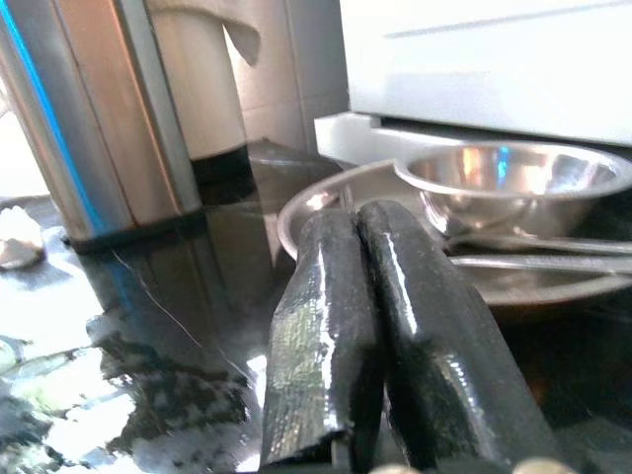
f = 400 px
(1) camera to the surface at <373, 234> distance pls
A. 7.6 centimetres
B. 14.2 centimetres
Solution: A
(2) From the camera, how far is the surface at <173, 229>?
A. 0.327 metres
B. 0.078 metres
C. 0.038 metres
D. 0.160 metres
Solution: A
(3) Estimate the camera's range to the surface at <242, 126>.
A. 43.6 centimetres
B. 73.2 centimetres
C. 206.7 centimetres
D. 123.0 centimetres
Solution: A
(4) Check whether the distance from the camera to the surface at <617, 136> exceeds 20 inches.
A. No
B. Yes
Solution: A
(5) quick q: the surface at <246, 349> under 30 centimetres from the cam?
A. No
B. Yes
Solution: B
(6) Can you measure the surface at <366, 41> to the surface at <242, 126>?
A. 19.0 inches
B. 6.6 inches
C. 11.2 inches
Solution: B
